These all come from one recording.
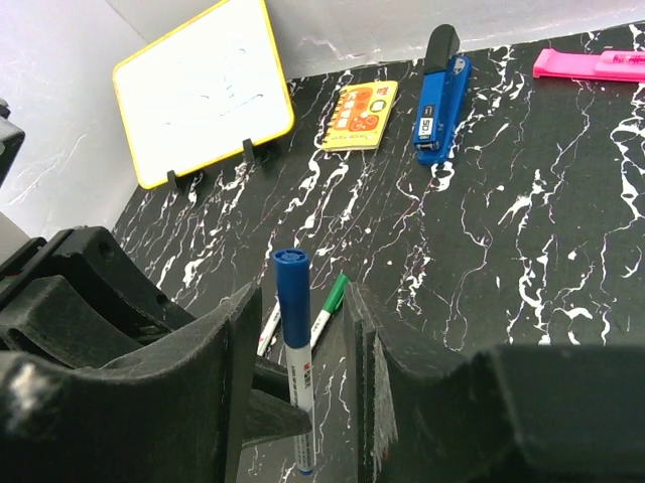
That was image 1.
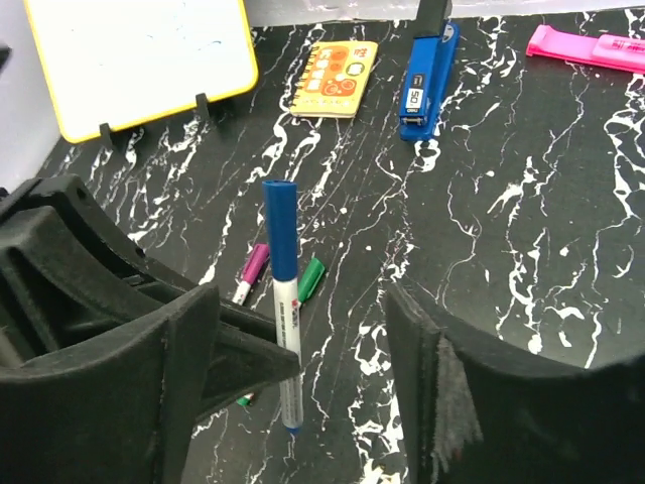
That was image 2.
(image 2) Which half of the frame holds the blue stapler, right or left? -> right
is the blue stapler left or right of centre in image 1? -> right
